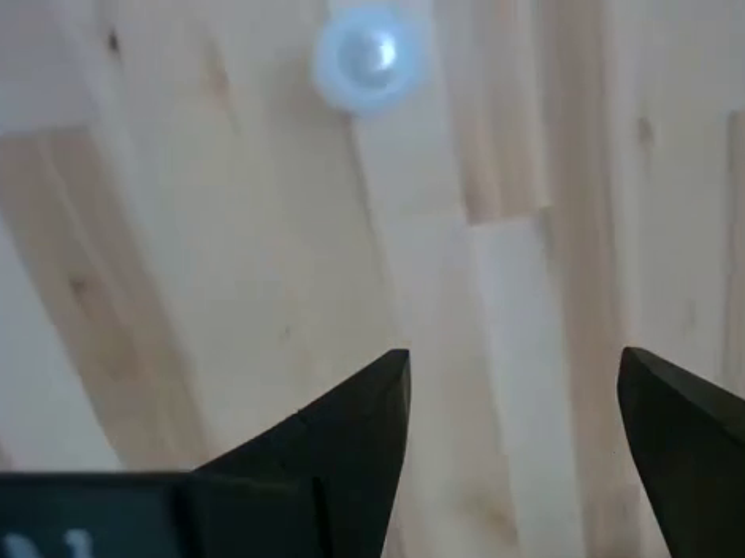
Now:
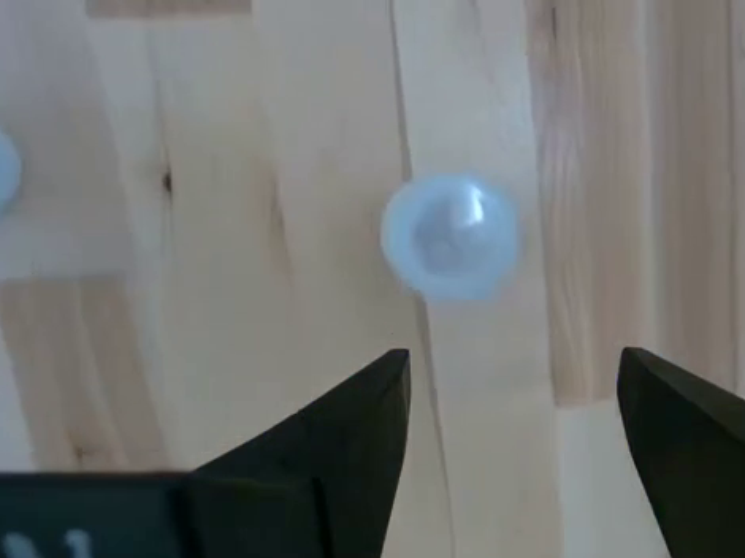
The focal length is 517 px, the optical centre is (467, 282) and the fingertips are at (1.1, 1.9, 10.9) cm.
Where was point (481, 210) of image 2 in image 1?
[391, 53]
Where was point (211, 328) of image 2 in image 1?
[174, 171]
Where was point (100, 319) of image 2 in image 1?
[73, 167]
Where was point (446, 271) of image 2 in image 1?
[368, 86]
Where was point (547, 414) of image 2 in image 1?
[463, 232]
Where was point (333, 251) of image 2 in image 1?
[270, 94]
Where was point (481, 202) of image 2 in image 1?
[391, 46]
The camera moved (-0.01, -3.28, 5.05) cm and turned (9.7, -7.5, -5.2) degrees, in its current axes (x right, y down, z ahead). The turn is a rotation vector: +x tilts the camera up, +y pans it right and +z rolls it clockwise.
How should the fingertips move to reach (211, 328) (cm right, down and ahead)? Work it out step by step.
In image 1: (174, 171)
Lens distortion: small
With the camera's turn undone = (174, 171) rotated by (-9.7, 7.5, 5.2) degrees = (270, 243)
Shift in y = 243 - 328 = -85 px
Pixels from centre = 243 - 282 = -39 px
Depth = (focal length * move down - pixels from centre * move ahead) / shift = (517 * (-3.28) - (-39) * 5.05) / (-85) = (-1695.76 - (-196.95)) / (-85) = -1498.81 / (-85) = 17.6 cm
Right of the camera = (x - centre x) * depth / focal length = (211 - 467) * 17.6 / 517 = -8.7 cm
Down from the camera = (y - centre y) * depth / focal length = (328 - 282) * 17.6 / 517 = 1.6 cm
From the fingertips = (right, down, depth) - fingertips = (-8.7, 1.6, 17.6) - (1.1, 1.9, 10.9) = (-9.8, -0.3, 6.7) cm
Between the fingers? no
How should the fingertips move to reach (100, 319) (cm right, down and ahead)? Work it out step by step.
In image 1: (73, 167)
Lens distortion: small
With the camera's turn undone = (73, 167) rotated by (-9.7, 7.5, 5.2) degrees = (186, 234)
Shift in x = 186 - 100 = 86 px
Pixels from centre = 186 - 467 = -281 px
Depth = (focal length * move right - pixels from centre * move ahead) / shift = (517 * (-0.01) - (-281) * 5.05) / 86 = (-5.17 - (-1419.05)) / 86 = 1413.88 / 86 = 16.4 cm
Right of the camera ≈ -11.8 cm
Down from the camera ≈ 1.2 cm
From the fingertips = (right, down, depth) - fingertips = (-11.8, 1.2, 16.4) - (1.1, 1.9, 10.9) = (-12.9, -0.7, 5.5) cm
Between the fingers? no
